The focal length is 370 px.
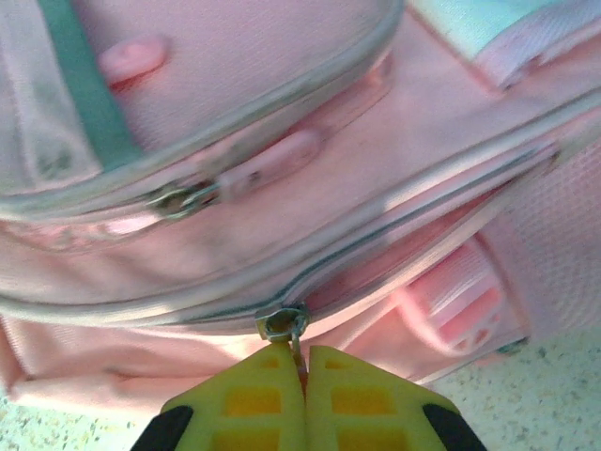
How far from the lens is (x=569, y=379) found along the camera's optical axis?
16.5cm

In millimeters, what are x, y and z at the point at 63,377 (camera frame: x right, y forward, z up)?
(-92, 140, -57)

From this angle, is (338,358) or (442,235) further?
(442,235)

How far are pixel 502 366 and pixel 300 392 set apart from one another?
0.471ft

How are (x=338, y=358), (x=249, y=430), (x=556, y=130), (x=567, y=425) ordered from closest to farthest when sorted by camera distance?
(x=249, y=430) < (x=338, y=358) < (x=556, y=130) < (x=567, y=425)

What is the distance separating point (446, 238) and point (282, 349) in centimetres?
6.2

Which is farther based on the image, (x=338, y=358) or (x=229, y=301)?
(x=229, y=301)

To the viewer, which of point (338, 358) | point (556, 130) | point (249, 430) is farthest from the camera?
point (556, 130)

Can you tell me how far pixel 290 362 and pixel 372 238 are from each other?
0.046 m

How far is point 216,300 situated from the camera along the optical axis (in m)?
0.110

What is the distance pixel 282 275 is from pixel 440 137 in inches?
2.53

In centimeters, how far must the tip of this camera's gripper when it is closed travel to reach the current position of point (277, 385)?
2.4

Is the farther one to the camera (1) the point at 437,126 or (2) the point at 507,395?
(2) the point at 507,395

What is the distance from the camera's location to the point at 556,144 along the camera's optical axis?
0.354 feet

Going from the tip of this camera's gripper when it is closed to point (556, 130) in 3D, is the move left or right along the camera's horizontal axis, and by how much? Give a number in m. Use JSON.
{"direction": "right", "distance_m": 0.073}

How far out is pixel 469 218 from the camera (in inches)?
4.42

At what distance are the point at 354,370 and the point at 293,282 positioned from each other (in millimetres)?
38

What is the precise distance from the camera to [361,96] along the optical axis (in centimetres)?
12.4

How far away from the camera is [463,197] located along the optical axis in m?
0.110

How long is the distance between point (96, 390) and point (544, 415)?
7.46 inches

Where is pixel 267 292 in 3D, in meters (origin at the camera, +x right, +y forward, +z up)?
(-0.010, 0.110, -0.019)

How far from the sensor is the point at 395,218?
11.0 cm

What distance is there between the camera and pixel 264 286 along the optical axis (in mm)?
110

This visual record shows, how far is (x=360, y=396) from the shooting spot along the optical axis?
71 mm

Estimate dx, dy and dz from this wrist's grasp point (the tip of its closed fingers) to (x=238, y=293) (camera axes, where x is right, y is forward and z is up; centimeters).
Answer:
(-2.0, 1.7, 1.5)

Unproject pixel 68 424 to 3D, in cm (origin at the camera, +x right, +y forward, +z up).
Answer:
(-12.7, 19.8, -10.6)

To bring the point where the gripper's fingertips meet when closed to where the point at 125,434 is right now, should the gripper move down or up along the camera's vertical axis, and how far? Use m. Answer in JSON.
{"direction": "down", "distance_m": 0.073}
